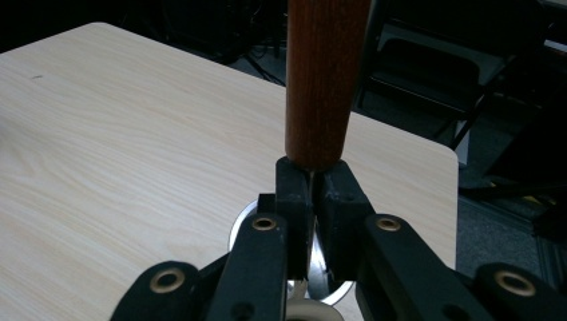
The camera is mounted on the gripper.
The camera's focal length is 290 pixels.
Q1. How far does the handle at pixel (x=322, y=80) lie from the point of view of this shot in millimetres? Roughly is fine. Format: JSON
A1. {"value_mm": 74}

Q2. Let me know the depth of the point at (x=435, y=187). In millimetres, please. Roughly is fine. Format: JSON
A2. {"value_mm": 427}

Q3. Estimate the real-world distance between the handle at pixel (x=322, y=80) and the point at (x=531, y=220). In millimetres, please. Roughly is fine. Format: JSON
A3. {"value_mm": 1577}

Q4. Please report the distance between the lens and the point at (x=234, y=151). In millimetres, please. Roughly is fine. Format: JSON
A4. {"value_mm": 432}

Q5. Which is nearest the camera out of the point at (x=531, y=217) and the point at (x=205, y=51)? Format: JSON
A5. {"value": "point at (x=531, y=217)"}

